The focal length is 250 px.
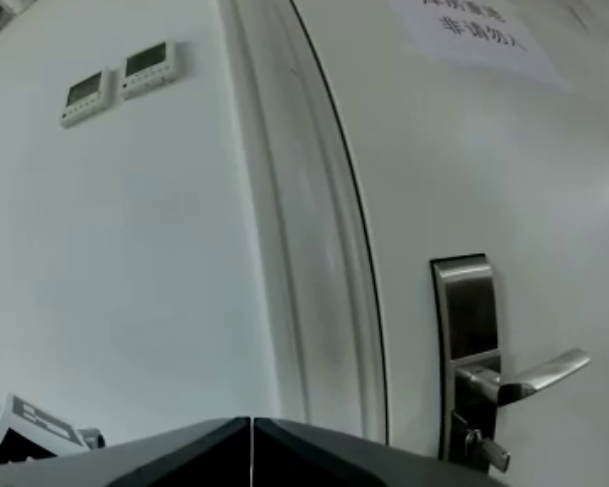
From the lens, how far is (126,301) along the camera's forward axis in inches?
9.06

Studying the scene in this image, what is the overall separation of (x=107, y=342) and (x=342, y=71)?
42.5 cm

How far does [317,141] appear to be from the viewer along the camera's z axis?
0.27 metres

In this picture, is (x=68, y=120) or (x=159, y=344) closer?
(x=159, y=344)

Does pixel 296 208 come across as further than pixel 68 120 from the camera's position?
No

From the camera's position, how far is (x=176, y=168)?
26.3 centimetres

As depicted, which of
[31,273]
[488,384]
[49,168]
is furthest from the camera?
[49,168]

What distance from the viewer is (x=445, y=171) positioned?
277 millimetres

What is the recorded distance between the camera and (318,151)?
26.5cm

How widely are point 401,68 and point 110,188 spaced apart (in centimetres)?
39.1

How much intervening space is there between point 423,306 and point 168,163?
314 mm

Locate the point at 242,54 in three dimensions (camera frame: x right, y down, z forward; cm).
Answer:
(-6.3, -22.5, 26.8)

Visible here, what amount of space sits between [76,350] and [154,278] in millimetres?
145

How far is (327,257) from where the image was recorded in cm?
23.9

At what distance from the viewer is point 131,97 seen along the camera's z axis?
0.927 feet

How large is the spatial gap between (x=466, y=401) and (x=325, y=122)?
0.33 metres

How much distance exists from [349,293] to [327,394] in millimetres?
96

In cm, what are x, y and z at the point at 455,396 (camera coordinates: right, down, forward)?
(16.0, 14.7, 22.0)

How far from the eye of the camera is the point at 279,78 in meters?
0.27

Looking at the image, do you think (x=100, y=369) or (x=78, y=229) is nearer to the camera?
(x=100, y=369)

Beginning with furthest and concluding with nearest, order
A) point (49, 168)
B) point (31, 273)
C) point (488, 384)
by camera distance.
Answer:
point (49, 168) → point (31, 273) → point (488, 384)

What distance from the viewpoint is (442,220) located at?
0.870ft

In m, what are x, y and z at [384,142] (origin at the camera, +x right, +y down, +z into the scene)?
(0.089, -0.111, 0.279)
